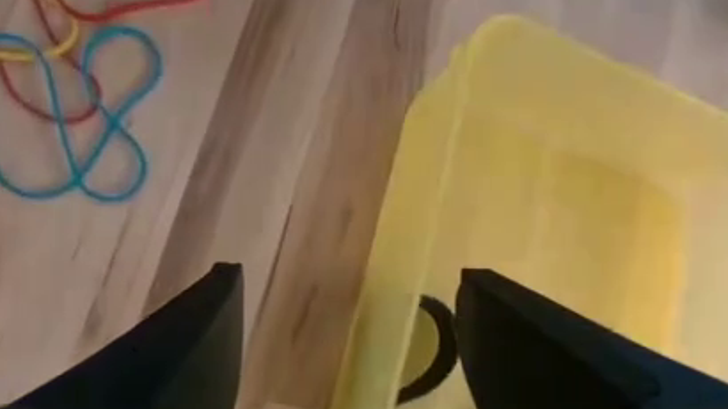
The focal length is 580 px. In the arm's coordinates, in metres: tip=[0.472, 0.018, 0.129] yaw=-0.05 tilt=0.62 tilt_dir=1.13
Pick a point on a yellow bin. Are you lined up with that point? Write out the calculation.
Yellow bin: at (581, 182)
Where the gripper would land if lowered straight down: (243, 294)
Gap right in the image ≈ 0.168 m
Gap up in the image ≈ 0.055 m
Image right, in the arm's axes = (cos(yaw), sin(yaw)) = (cos(-0.05), sin(-0.05)) = (0.999, -0.050)
Image up, in the arm's axes = (-sin(yaw), cos(yaw)) = (0.050, 0.999)
Move = gap right × image right + gap up × image up = 0.168 × (0.999, -0.050) + 0.055 × (0.050, 0.999) = (0.171, 0.047) m
Target = tip + move = (0.472, 0.018) + (0.171, 0.047) = (0.643, 0.065) m
Distance to move = √(0.171² + 0.047²) = 0.177 m
Lined up (within 0.02 m)? 0.177 ≥ 0.02, so no
